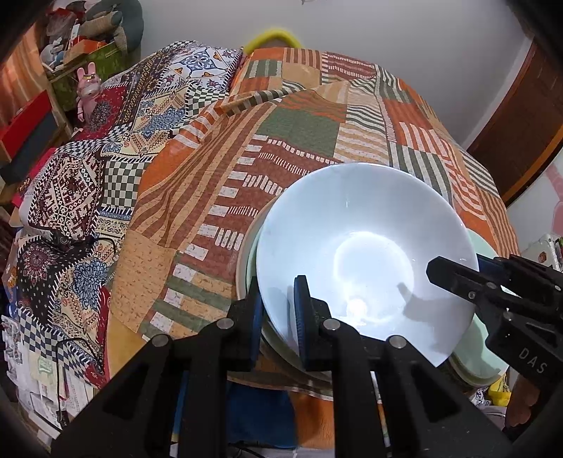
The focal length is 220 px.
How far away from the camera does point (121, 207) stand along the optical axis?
329 millimetres

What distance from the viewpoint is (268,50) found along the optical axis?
0.532 meters

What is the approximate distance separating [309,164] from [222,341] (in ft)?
0.742

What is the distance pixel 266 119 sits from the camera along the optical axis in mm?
290

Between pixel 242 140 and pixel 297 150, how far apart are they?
0.239 ft

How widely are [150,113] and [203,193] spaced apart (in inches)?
16.12

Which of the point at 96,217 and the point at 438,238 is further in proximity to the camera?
the point at 96,217

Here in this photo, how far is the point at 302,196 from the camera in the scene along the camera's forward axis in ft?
0.459

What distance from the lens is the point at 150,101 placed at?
0.419 meters

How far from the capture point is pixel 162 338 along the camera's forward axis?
0.210ft

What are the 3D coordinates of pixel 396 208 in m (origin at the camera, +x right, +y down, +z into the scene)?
(0.089, -0.015, 0.153)

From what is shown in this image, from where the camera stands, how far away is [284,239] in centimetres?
13.1

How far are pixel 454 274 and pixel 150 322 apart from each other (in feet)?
0.719

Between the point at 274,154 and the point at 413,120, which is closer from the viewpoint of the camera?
the point at 274,154

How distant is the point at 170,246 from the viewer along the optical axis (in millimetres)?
183

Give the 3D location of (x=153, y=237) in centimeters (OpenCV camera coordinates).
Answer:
(-13.3, 1.0, 19.6)

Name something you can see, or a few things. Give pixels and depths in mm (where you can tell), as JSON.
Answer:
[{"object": "patterned pillow", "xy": [197, 74], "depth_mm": 418}, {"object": "pink rabbit toy", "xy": [88, 88]}, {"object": "large white bowl", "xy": [366, 254], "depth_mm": 158}]

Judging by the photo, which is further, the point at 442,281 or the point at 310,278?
the point at 310,278
